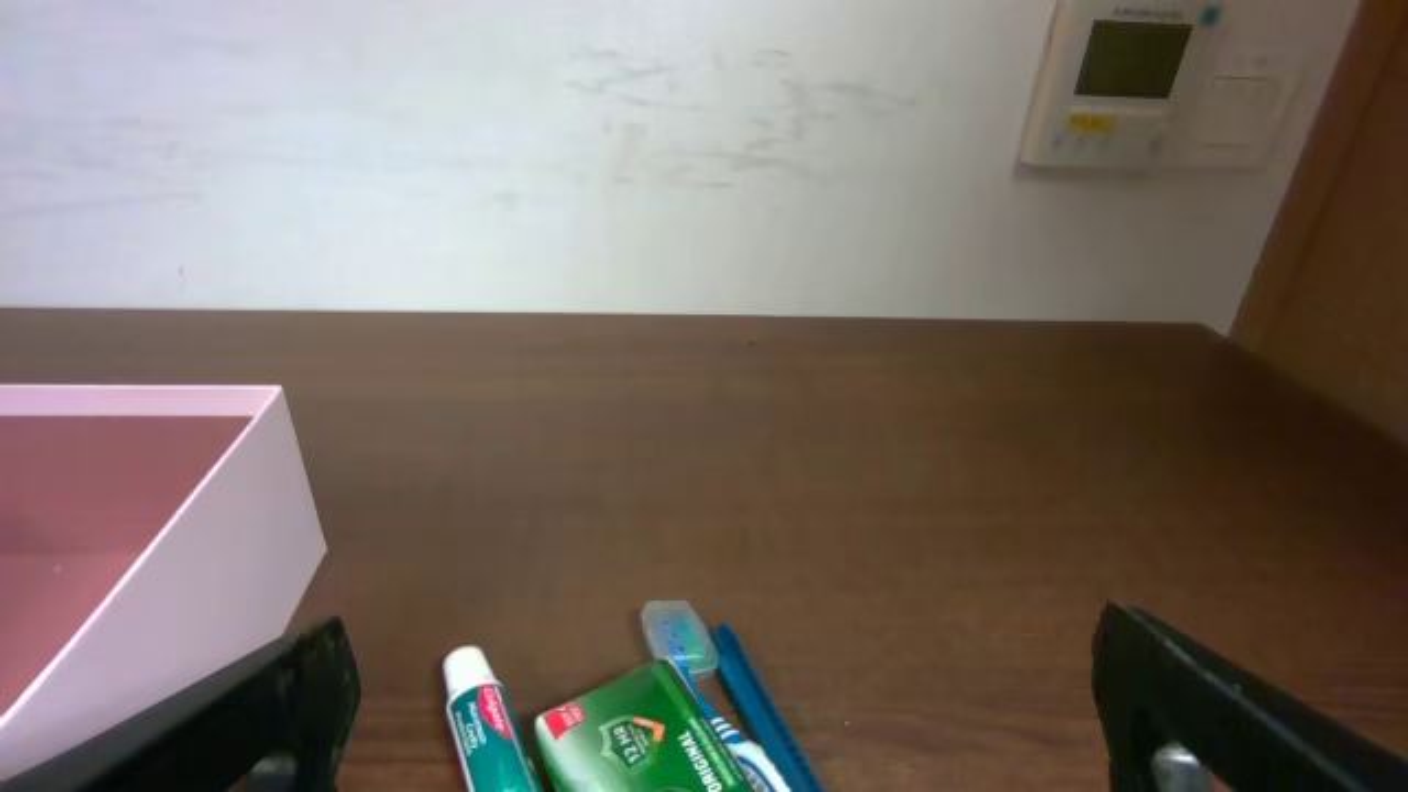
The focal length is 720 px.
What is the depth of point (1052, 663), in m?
0.32
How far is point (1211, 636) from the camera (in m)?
0.33
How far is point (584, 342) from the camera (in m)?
0.58
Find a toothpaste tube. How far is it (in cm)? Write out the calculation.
Pixel: (489, 727)
Edges: (452, 737), (512, 715)
Size in the image = sqrt((512 - 452)^2 + (737 - 715)^2) = 64 px
True size ≈ 2.1 cm
Distance from the camera = focal length * true size / size in the image = 720 * 2.1 / 64 = 23.6 cm
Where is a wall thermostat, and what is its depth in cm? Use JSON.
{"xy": [1151, 82], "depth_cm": 56.0}
